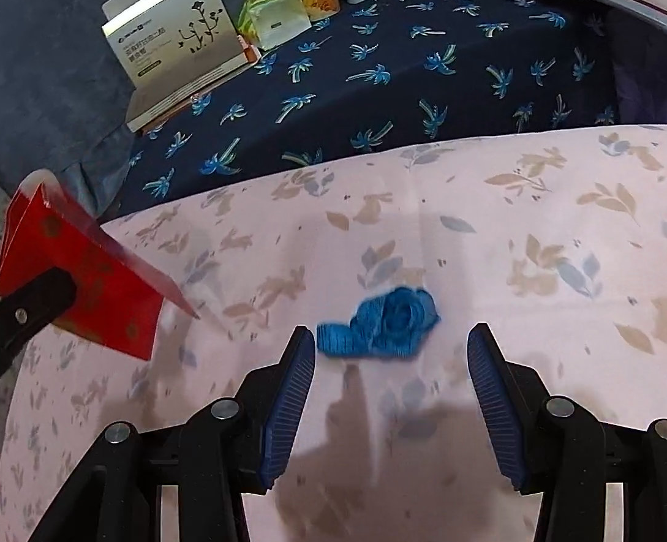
depth of point (69, 156)
Use mm. 586
Point (391, 246) or point (301, 373), farther from camera? point (391, 246)
Is it point (81, 298) or point (656, 19) that's farther from the camera? point (656, 19)
what is distance of point (452, 379) to the camera
Use mm. 146
